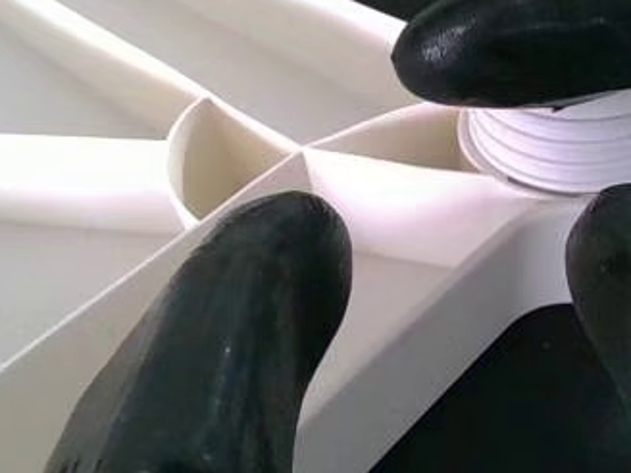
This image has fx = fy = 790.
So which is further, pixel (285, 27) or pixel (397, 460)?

pixel (285, 27)

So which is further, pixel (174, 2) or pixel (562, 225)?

pixel (174, 2)

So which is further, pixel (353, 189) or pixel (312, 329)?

pixel (353, 189)

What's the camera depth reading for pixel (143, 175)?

~14.3 centimeters

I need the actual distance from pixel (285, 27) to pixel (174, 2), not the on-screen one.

~5.3 centimeters

